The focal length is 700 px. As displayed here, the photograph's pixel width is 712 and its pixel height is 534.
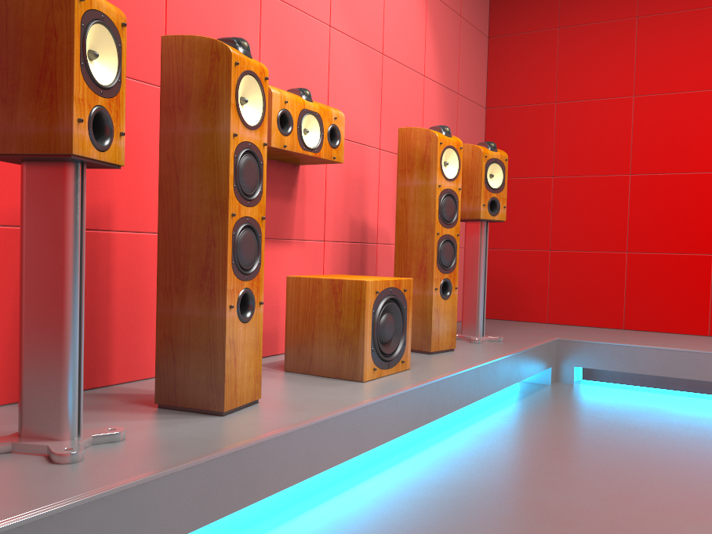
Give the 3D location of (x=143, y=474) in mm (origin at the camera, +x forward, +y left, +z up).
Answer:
(1387, 422, -414)

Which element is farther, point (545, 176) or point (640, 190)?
point (545, 176)

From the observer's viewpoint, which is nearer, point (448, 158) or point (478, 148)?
point (448, 158)

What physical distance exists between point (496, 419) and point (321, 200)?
4.15ft

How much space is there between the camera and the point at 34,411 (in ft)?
5.10

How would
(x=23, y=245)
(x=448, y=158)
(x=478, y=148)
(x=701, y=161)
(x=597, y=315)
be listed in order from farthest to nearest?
(x=597, y=315), (x=701, y=161), (x=478, y=148), (x=448, y=158), (x=23, y=245)

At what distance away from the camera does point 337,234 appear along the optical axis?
3.37 meters

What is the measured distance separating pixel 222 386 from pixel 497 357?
1552mm

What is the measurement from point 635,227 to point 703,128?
2.33 feet

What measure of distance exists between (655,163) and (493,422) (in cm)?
234

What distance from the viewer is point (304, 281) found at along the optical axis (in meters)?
2.56

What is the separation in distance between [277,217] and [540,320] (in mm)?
2469

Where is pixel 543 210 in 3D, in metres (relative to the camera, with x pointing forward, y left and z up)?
(4.75, -1.28, 0.39)

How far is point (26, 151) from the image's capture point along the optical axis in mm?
1468

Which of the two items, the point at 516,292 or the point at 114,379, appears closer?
the point at 114,379

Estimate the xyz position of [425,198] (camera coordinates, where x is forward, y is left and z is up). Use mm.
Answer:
(3158, -315, 310)

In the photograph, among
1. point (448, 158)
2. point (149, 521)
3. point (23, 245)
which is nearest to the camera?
point (149, 521)

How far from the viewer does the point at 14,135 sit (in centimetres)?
147

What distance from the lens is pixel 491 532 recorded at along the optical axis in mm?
1765

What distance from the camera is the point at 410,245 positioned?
10.5ft

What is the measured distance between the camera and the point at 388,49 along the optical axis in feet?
12.2

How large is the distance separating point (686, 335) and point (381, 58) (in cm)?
250

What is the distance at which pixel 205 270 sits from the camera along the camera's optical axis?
1.91 meters
